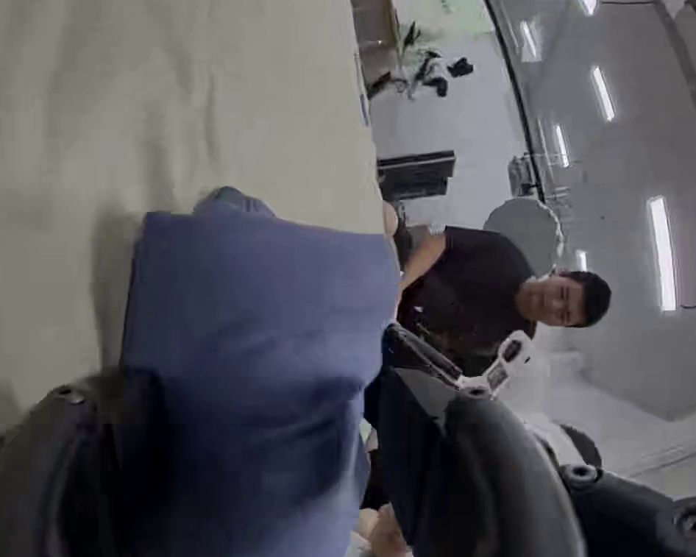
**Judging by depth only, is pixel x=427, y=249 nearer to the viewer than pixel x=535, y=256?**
Yes

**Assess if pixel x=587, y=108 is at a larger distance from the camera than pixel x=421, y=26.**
Yes

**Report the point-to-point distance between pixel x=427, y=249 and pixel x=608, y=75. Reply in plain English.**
It's about 7.90m.

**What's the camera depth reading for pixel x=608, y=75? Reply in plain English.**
Looks like 6.52m.

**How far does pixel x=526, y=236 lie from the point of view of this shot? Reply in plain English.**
3.90m from the camera.

